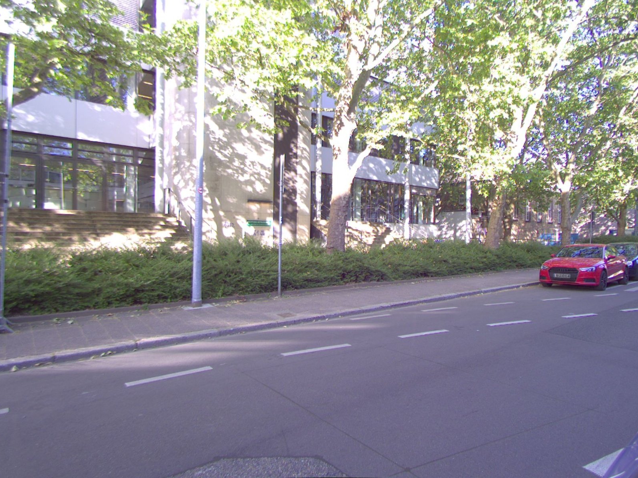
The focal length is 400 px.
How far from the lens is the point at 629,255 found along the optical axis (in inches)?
583

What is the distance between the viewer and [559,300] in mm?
9584

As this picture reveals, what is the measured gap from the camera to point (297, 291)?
32.1 feet

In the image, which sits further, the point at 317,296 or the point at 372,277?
the point at 372,277

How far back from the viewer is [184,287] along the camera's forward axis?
827 cm

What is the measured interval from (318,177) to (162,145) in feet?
26.5

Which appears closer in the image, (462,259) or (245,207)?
(462,259)

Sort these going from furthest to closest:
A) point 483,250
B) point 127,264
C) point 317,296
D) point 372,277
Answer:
point 483,250
point 372,277
point 317,296
point 127,264

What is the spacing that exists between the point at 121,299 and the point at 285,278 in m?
3.55

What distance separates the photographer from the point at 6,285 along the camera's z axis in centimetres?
659

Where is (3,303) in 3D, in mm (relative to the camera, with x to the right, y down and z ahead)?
(-4715, 924, 6118)

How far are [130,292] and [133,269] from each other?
75cm

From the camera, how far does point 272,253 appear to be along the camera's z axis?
429 inches

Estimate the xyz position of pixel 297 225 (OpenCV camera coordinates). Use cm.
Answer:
(-104, -64, 1950)

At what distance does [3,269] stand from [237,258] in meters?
4.43

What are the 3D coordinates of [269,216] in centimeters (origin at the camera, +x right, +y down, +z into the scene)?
(-229, -103, 1853)

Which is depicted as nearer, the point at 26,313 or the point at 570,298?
the point at 26,313

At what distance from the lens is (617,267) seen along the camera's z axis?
12.5 m

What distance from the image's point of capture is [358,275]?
11.3m

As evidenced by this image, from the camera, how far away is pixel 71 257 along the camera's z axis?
27.1 ft

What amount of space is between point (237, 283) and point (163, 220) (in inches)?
318

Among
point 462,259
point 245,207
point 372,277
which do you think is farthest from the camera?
point 245,207

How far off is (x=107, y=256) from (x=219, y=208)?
887cm
